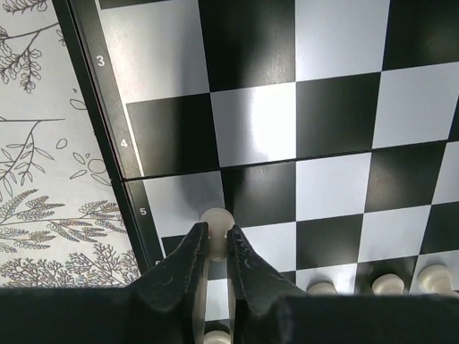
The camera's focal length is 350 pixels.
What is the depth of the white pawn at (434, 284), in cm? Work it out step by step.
Actual size ≈ 1.3 cm
Edges: (425, 288), (451, 278)
Apparent size = sqrt((451 - 425)^2 + (288 - 278)^2) = 28 px
Distance = focal length * actual size / apparent size = 350 * 1.3 / 28 = 16.2 cm
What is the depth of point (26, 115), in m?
0.146
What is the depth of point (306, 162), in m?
0.145
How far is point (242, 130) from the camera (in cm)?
13.7
